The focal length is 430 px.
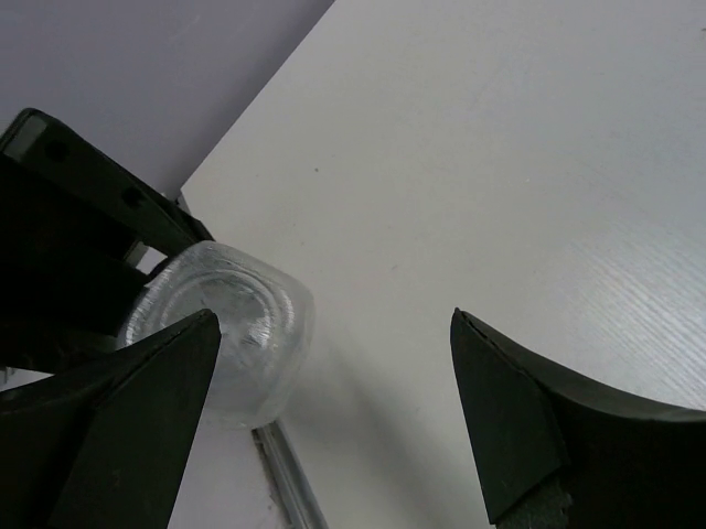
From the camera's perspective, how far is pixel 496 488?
10.3 centimetres

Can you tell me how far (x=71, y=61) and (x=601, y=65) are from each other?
0.68 m

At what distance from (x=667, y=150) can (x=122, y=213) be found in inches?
15.28

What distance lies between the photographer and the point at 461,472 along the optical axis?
0.35 metres

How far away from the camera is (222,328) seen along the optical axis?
0.17m

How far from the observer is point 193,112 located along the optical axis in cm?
73.8

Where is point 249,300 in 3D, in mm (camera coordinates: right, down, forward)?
(-41, 12, 173)

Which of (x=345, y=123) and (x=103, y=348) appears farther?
(x=345, y=123)

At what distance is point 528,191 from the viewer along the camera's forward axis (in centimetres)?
39.4

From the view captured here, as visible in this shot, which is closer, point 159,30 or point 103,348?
point 103,348

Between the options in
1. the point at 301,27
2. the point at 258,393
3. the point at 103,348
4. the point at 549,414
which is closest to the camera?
the point at 549,414

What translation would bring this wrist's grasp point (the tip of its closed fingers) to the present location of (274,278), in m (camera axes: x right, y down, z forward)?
(-0.026, -0.014, 0.027)

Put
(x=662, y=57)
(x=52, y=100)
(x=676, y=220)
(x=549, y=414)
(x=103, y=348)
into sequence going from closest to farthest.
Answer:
(x=549, y=414), (x=103, y=348), (x=676, y=220), (x=662, y=57), (x=52, y=100)

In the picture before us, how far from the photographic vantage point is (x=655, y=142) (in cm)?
34.6

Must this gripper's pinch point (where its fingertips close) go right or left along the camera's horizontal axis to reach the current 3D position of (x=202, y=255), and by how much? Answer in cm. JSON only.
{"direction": "left", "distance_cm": 5.3}

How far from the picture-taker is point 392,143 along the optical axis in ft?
1.68

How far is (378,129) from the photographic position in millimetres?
531

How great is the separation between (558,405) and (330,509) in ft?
1.27

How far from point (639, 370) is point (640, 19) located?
1.039 feet

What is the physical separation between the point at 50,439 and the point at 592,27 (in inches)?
20.27

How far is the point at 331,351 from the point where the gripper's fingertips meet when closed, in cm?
31.9

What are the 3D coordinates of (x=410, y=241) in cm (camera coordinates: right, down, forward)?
(6.0, -3.0, 45.0)

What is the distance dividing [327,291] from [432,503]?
23.8 centimetres

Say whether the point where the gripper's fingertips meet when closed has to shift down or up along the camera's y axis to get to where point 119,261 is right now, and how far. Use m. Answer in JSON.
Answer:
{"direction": "up", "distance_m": 0.021}

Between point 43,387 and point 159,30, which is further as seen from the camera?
point 159,30

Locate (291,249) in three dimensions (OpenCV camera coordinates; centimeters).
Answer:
(-7.8, -2.7, 54.9)

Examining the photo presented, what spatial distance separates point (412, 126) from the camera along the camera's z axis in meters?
0.50
